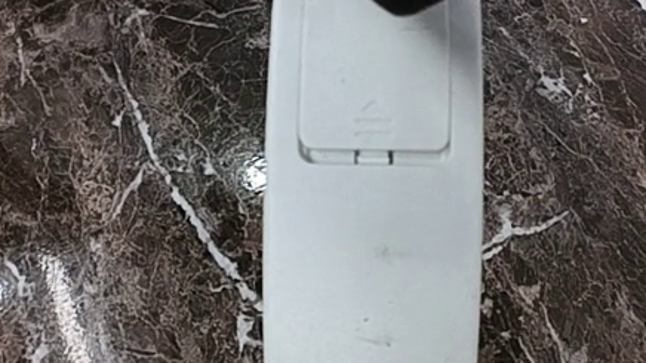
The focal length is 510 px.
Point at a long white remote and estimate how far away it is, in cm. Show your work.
Location: (375, 91)
Opposite edges: (264, 226), (480, 230)
Size in the image = √((480 − 264)² + (230 − 226)²) = 216 px
Physical size ≈ 3.4 cm
Depth = focal length × physical size / size in the image = 510 × 3.4 / 216 = 8.0 cm
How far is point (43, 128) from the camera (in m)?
0.286
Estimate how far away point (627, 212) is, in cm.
31.4
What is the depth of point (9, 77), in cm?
29.7
